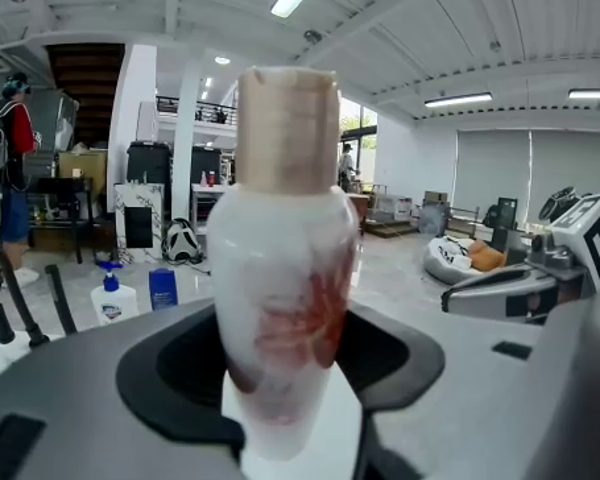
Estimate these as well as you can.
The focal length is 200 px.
> Please verify whether the lens is less than 3.9 meters from the spot at <107, 259>. Answer yes or no.
yes
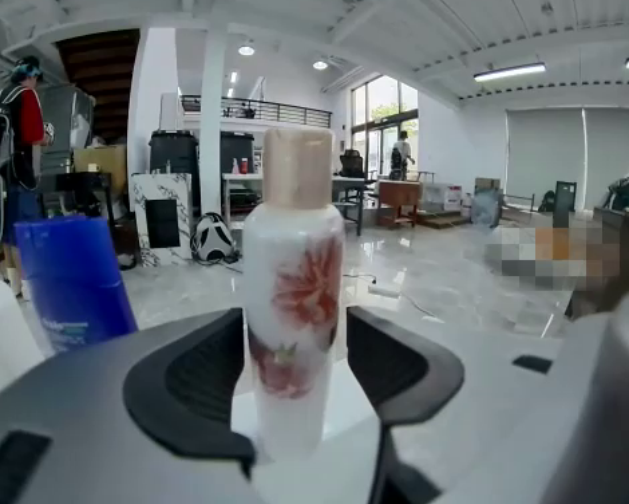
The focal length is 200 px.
> Please verify whether the lens is less than 2.9 meters from the spot at <439, 205>. Answer yes or no.
no
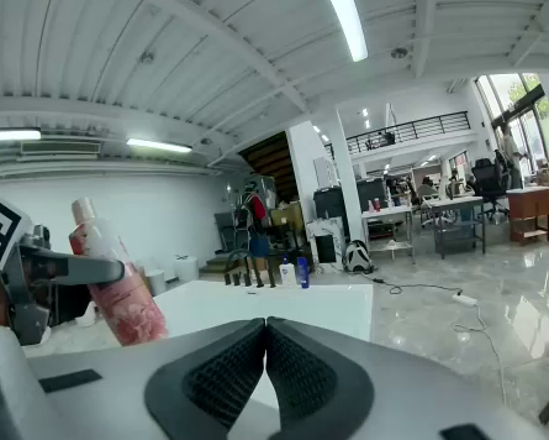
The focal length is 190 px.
> Please verify whether the lens is less than 0.099 meters from the bottle located at <121, 281>. Answer yes or no.
no
